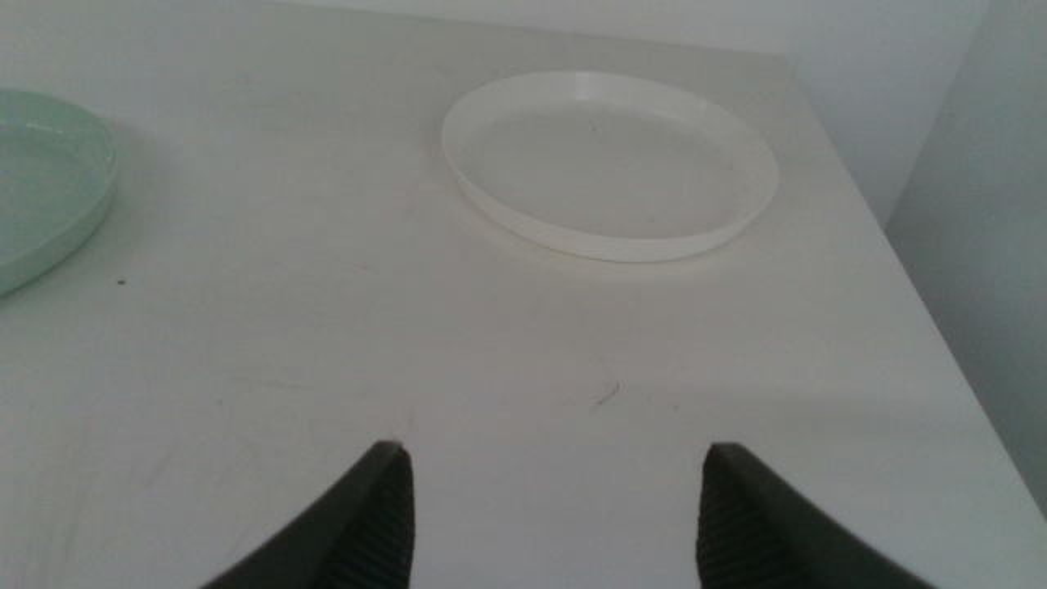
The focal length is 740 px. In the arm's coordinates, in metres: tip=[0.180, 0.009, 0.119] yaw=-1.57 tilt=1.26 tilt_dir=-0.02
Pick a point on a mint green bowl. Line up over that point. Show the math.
Mint green bowl: at (48, 172)
Spot straight below the gripper: below the image
Gap right in the image ≈ -0.243 m
Gap up in the image ≈ 0.257 m
Image right, in the arm's axes = (cos(yaw), sin(yaw)) = (cos(-1.57), sin(-1.57)) = (0.001, -1.000)
Image up, in the arm's axes = (-sin(yaw), cos(yaw)) = (1.000, 0.001)
Move = gap right × image right + gap up × image up = -0.243 × (0.001, -1.000) + 0.257 × (1.000, 0.001) = (0.257, 0.243) m
Goal = tip + move = (0.180, 0.009) + (0.257, 0.243) = (0.437, 0.252) m
Length of the move = √(0.257² + 0.243²) = 0.354 m
Already lined up (within 0.02 m)? 0.354 ≥ 0.02, so no
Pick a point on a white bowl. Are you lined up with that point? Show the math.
White bowl: at (609, 161)
Spot straight below the gripper: below the image
Gap right in the image ≈ 0.050 m
Gap up in the image ≈ 0.322 m
Image right, in the arm's axes = (cos(yaw), sin(yaw)) = (cos(-1.57), sin(-1.57)) = (0.001, -1.000)
Image up, in the arm's axes = (-sin(yaw), cos(yaw)) = (1.000, 0.001)
Move = gap right × image right + gap up × image up = 0.050 × (0.001, -1.000) + 0.322 × (1.000, 0.001) = (0.322, -0.050) m
Goal = tip + move = (0.180, 0.009) + (0.322, -0.050) = (0.502, -0.041) m
Length of the move = √(0.322² + (-0.050)²) = 0.326 m
Lined up (within 0.02 m)? 0.326 ≥ 0.02, so no
